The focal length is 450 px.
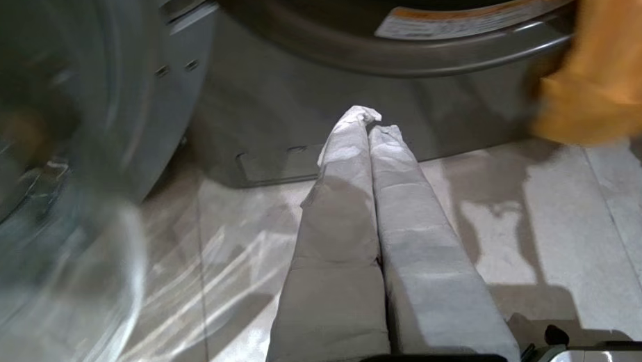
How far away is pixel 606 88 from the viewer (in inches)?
19.81

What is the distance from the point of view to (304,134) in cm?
59.6

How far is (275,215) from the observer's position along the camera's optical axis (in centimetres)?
76.1

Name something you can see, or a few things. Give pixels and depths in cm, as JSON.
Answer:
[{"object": "floor", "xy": [575, 237], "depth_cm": 72.3}]

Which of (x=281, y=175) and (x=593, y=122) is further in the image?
(x=281, y=175)

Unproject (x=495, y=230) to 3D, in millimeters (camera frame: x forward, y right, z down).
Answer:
(729, 282, 80)

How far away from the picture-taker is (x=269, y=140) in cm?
59.8

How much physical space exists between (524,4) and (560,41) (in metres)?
0.065

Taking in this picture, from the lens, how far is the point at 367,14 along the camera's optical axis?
42.6 cm

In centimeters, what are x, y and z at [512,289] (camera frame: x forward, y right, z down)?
(69.3, 29.4, 16.7)

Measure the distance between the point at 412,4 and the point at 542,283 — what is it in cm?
49.0

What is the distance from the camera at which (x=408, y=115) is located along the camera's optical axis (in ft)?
1.953

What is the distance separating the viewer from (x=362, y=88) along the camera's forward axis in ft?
1.696

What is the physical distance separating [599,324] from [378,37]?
550 mm

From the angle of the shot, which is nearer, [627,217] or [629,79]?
[629,79]

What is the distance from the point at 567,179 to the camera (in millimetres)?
758

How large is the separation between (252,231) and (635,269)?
613mm
